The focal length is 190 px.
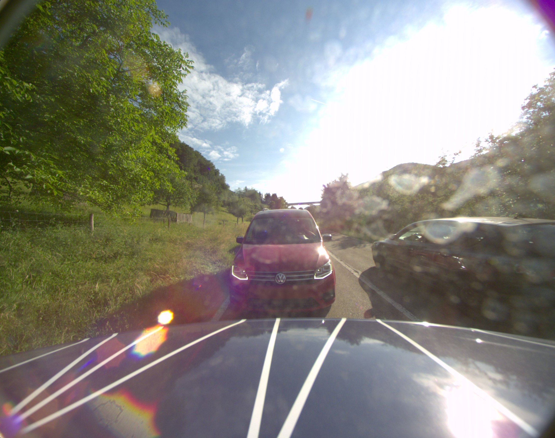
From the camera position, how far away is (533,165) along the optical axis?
5.04 m

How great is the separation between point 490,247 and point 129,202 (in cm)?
975

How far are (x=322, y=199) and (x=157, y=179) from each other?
2702 cm

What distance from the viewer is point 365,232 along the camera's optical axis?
16.0 meters

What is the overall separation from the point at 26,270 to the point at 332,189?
30.9 m

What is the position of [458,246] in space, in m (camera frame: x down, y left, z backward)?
(0.40, -2.81, -3.04)

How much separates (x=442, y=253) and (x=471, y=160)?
7230 millimetres

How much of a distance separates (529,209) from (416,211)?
15.6ft

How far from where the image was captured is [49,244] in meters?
4.83

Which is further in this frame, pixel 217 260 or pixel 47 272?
pixel 217 260

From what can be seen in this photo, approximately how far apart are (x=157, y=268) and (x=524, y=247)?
6.85 meters

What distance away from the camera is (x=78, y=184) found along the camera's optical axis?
6.37m

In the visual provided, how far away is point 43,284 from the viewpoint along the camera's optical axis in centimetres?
372

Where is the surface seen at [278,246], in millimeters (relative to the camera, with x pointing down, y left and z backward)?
(593, 14, -4660)

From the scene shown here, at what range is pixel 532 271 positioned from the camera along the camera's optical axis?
7.85 ft

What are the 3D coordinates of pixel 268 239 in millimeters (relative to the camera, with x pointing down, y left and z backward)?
(452, 239, -4715)

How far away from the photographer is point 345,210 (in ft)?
93.0

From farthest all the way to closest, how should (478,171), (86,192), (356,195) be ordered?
(356,195)
(478,171)
(86,192)

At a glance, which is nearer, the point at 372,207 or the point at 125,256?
the point at 125,256

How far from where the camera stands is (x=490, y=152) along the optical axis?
800 cm

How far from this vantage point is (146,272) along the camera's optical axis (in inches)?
205

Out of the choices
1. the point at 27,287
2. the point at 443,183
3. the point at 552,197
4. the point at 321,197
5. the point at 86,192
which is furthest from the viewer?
the point at 321,197

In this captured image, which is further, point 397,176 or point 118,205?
point 397,176
